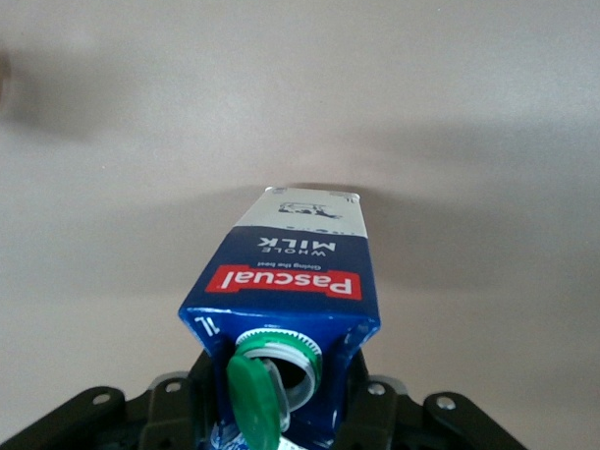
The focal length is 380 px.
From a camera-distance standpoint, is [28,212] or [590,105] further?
[28,212]

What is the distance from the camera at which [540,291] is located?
35.6cm

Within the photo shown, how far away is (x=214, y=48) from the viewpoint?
0.326 m

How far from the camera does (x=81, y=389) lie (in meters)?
0.428

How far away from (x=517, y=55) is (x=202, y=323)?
32.7cm

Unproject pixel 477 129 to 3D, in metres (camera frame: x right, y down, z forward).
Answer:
(0.154, -0.083, 0.324)

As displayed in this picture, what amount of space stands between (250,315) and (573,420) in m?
0.438

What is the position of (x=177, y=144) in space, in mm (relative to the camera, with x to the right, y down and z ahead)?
(-112, -73, 349)

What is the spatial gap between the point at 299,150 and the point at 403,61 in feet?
0.378

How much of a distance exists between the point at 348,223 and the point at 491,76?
0.685 feet

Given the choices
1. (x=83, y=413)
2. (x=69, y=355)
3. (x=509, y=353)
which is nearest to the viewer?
(x=83, y=413)

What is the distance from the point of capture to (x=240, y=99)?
0.334 meters

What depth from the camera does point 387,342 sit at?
1.256ft

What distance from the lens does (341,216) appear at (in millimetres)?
223

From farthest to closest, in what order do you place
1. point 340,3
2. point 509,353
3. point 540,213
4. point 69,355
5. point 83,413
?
point 69,355 → point 509,353 → point 540,213 → point 340,3 → point 83,413

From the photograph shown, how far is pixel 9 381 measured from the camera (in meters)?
0.433

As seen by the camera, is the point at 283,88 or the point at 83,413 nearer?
the point at 83,413

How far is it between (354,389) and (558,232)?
31.4 cm

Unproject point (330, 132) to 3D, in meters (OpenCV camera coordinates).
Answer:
(0.027, -0.082, 0.335)

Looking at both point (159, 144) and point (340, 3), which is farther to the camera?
point (159, 144)

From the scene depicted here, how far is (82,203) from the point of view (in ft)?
1.219

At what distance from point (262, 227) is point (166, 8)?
24.1 centimetres

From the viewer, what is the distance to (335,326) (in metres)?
0.124
